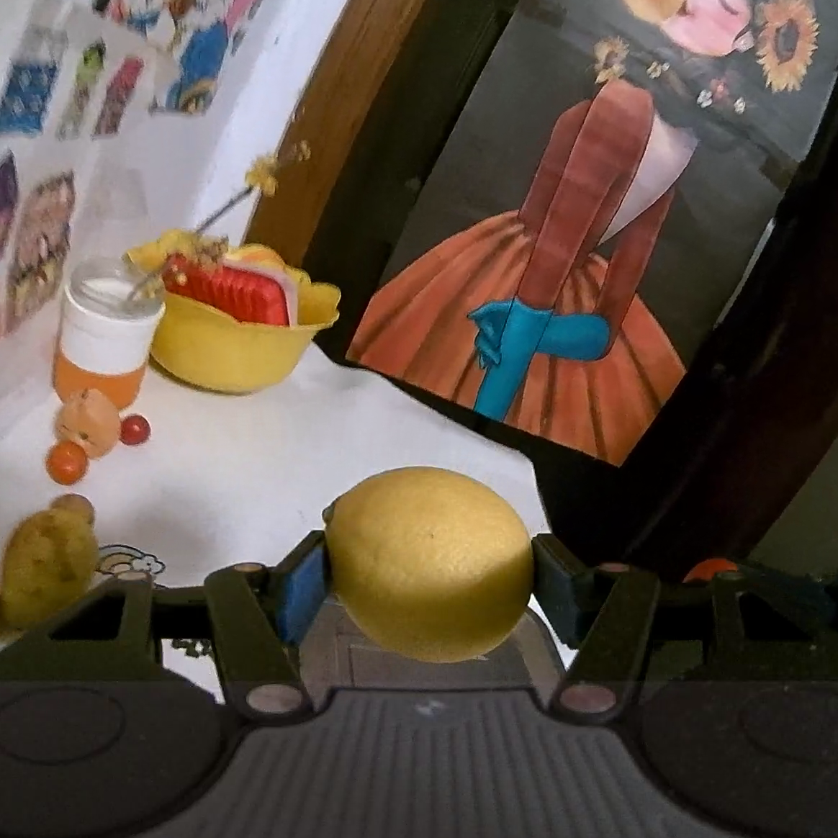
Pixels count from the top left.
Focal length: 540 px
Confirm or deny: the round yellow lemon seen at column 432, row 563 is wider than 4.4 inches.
Nope

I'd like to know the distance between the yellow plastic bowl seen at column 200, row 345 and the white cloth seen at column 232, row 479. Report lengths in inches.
5 inches

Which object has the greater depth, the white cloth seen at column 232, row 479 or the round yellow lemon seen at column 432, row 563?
The white cloth

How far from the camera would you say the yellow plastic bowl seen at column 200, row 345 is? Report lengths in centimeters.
42 centimeters

